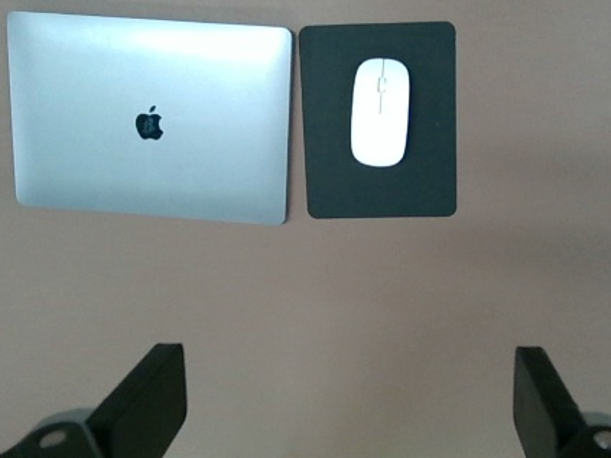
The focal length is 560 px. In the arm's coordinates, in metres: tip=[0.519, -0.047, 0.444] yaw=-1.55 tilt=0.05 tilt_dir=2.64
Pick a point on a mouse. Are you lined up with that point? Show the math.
Mouse: at (380, 113)
Going straight down, the gripper lands at: (386, 166)
Gap right in the picture: about -0.005 m
Gap up in the picture: about 0.057 m
Picture right, in the arm's axes = (cos(yaw), sin(yaw)) = (cos(-1.55), sin(-1.55)) = (0.021, -1.000)
Picture up, in the arm's axes = (-sin(yaw), cos(yaw)) = (1.000, 0.021)
Move = gap right * picture right + gap up * picture up = -0.005 * (0.021, -1.000) + 0.057 * (1.000, 0.021) = (0.057, 0.006) m
Goal = tip + move = (0.519, -0.047) + (0.057, 0.006) = (0.576, -0.041) m
Length of the move = sqrt(0.057^2 + 0.006^2) = 0.057 m
Lined up (within 0.02 m)? 0.057 >= 0.02, so no
